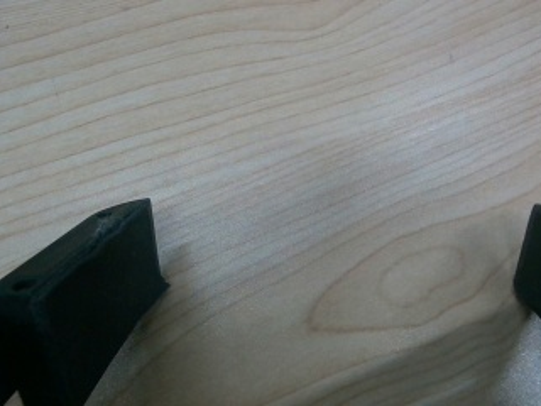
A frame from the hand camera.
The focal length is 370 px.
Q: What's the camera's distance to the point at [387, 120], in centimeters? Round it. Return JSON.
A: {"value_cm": 12}
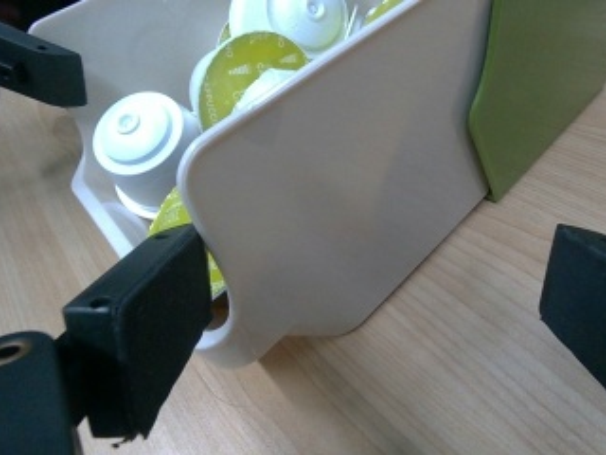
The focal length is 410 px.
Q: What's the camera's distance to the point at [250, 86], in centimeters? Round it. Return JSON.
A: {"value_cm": 14}
